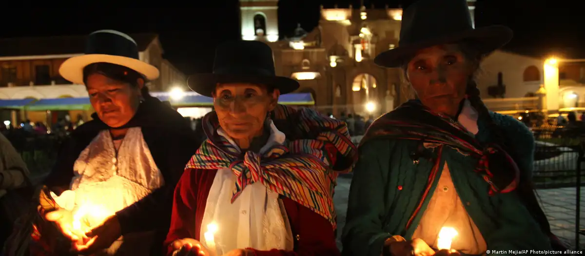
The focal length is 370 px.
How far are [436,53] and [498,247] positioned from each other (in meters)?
1.15

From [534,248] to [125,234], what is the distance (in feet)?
8.63

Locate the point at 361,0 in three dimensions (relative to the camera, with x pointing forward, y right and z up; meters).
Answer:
(41.19, 7.72, 14.20)

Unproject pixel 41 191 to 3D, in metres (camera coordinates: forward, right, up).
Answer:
(2.51, -1.70, -0.43)

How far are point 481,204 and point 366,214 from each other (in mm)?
662

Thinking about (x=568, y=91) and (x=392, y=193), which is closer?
(x=392, y=193)

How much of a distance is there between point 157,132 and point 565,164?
41.0 ft

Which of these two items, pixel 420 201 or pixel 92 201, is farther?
pixel 92 201

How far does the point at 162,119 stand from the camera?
298 centimetres

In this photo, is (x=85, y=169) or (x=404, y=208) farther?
(x=85, y=169)

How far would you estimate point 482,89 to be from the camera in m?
36.1

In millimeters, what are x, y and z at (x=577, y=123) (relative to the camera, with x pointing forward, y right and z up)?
(17891, 13784, 212)

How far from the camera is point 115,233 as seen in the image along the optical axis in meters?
2.61

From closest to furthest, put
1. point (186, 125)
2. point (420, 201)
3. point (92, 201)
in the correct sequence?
1. point (420, 201)
2. point (92, 201)
3. point (186, 125)

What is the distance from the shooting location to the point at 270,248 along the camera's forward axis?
2139 millimetres

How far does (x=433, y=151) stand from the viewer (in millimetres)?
2252

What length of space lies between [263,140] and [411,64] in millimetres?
1046

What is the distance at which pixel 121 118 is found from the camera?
286 centimetres

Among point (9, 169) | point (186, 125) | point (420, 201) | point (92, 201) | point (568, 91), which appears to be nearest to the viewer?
point (420, 201)

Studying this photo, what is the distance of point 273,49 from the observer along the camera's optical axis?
1476 inches

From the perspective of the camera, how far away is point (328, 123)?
2.48m

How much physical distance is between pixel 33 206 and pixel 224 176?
175 cm

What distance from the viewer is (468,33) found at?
211cm
